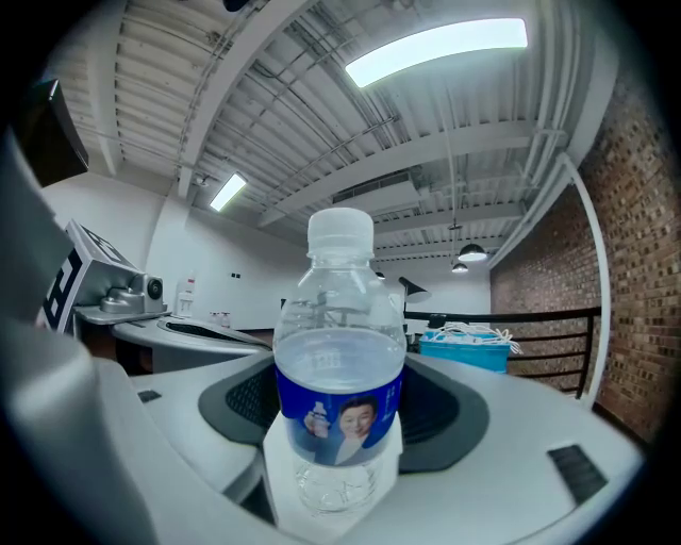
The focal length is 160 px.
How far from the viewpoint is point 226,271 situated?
292.0 cm

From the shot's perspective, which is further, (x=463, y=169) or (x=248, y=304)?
(x=248, y=304)

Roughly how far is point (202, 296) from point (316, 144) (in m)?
3.264

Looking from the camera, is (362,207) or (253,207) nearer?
(362,207)

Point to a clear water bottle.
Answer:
(342, 362)

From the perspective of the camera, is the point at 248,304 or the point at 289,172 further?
the point at 248,304

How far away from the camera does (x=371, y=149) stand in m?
1.706

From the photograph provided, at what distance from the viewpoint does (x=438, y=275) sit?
15.067ft

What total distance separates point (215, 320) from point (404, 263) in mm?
5558

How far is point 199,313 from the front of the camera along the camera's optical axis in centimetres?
246.0

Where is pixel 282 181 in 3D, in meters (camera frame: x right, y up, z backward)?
(-0.957, 1.481, -2.361)

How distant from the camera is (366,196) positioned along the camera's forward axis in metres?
2.229

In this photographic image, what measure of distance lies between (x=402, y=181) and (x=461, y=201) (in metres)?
1.426

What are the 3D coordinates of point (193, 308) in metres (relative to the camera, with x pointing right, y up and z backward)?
(-2.800, -0.704, -2.371)

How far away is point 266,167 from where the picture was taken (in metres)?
2.034

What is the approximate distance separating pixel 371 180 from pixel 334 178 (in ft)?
1.822

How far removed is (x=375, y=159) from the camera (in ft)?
5.685

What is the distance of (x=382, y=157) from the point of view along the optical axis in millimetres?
1679
